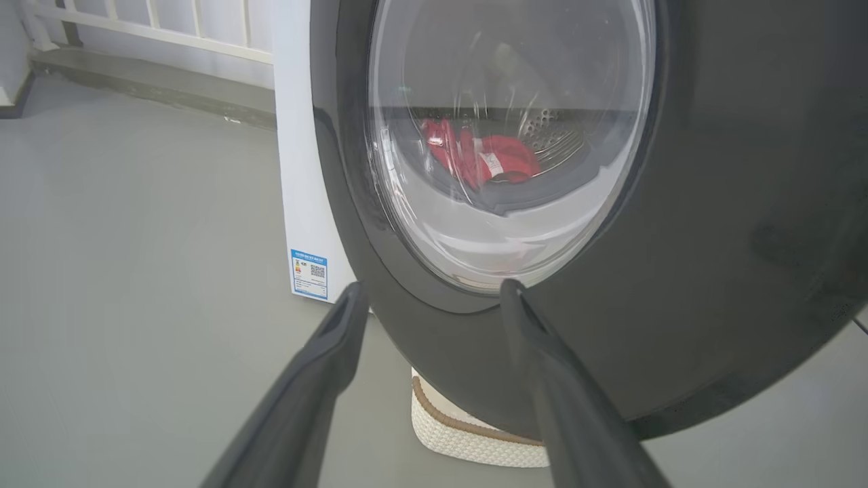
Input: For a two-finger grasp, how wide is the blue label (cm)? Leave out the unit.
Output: 7.1
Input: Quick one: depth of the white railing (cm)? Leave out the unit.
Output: 101.2
